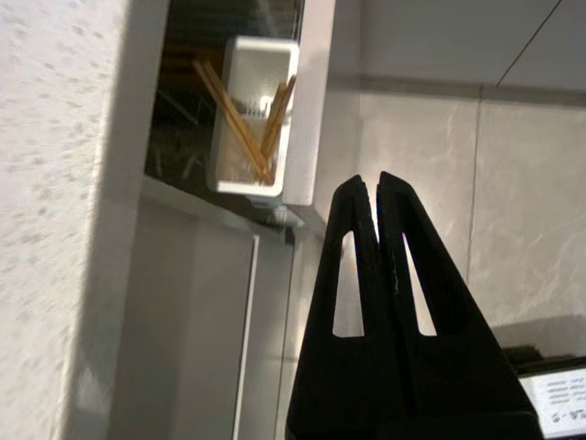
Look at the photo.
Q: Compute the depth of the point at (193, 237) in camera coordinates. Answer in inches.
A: 17.4 in
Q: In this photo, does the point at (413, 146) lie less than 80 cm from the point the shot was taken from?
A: no
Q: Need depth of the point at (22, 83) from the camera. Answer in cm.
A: 23.2 cm
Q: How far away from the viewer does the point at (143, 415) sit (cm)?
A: 34.8 cm
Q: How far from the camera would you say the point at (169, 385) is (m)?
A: 0.392 m
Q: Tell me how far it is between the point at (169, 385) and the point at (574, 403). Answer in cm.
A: 65.0 cm
